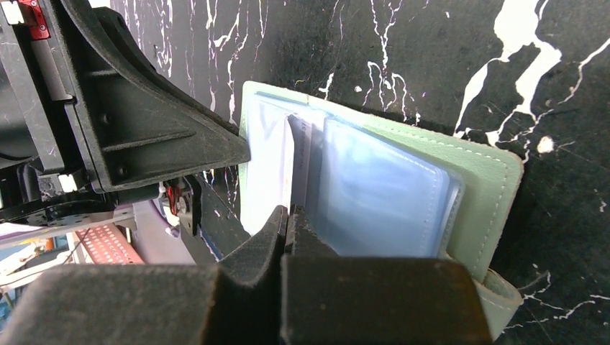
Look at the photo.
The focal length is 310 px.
> In this picture, how far from the camera is the spot at pixel column 507, row 181? Roughly is fine.
Close to 9 cm.
> Tell me which of the spot at pixel column 190, row 76 and the spot at pixel column 563, row 287 sits nearer to the lens.
The spot at pixel column 563, row 287 is closer.
> Could you check if the spot at pixel column 360, row 151 is closer to the camera than 20 cm? (yes/no)
yes
> Figure out whether the spot at pixel column 67, row 167 or the spot at pixel column 508, row 312 is nearer the camera.
It looks like the spot at pixel column 508, row 312 is nearer.
> Tell me how far into the scene the spot at pixel column 555, row 277 sits, measured from the camera. Roughly is fine.
The camera is 9 cm from the spot at pixel column 555, row 277.
